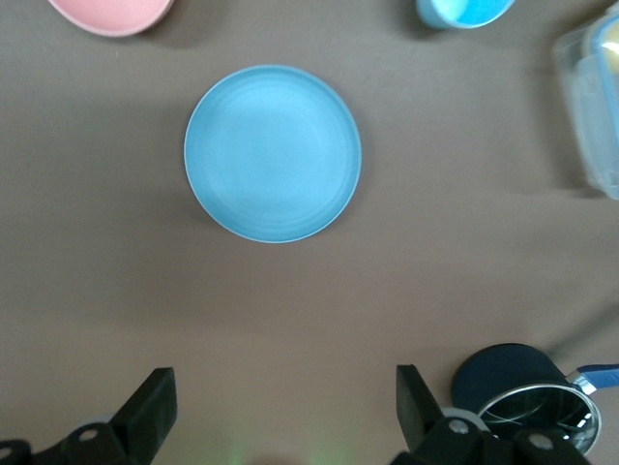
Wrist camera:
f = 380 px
How far is the pink plate at (112,18) beyond where the jaws currently end, along the gripper axis?
In the pointing direction, the distance still to close between the jaws and the pink plate at (112,18) is 0.237 m.

how much the gripper must go left-right, up-down and front-back for touching the blue plate at (274,145)?
Getting the fingertips onto the blue plate at (274,145) requires moving 0.030 m left, 0.130 m up and 0.291 m forward.

Move the end effector until it points at the pink plate at (112,18) — how far in each direction, sideways and vertical?
Lining the jaws up with the pink plate at (112,18) requires a translation of 0.185 m left and 0.248 m up.

